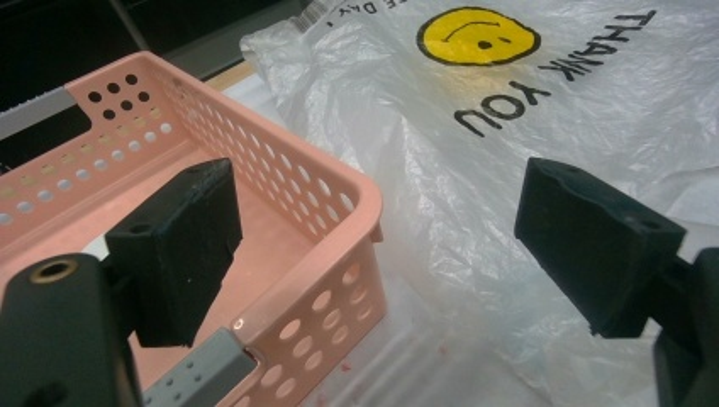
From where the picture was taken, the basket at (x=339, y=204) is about 154 mm away.
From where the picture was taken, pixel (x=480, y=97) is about 290 mm away.
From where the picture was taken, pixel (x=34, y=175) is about 278 mm away.
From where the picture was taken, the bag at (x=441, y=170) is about 247 mm away.
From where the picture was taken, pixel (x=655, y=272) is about 68 mm away.
